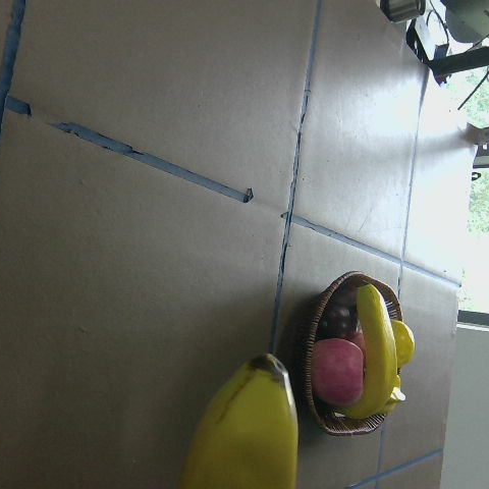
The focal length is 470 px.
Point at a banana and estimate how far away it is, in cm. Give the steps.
Position in the image: (371, 308)
Endpoints: (362, 417), (382, 298)
Span in pixels = √((382 − 362)² + (417 − 298)²) = 121 px
Actual span ≈ 15.5 cm
Depth = focal length × actual span ÷ span in pixels = 470 × 15.5 ÷ 121 = 60.2 cm
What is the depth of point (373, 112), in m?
0.782
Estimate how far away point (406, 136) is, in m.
0.887
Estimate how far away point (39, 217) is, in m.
0.370
